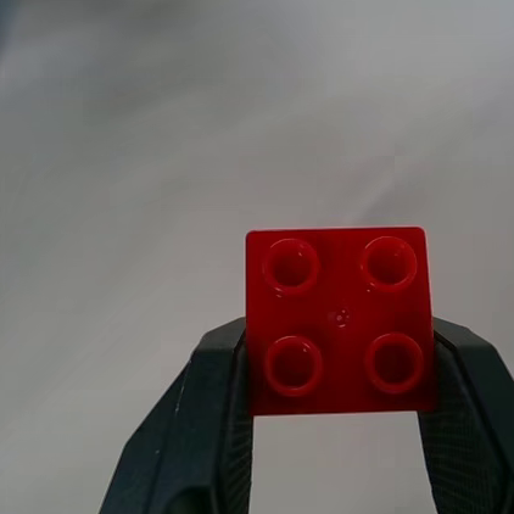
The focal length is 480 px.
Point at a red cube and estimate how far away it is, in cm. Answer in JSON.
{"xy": [339, 325], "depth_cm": 8.1}
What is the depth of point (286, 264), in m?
0.084
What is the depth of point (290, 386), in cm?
8.0
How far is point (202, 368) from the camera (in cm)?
7.1
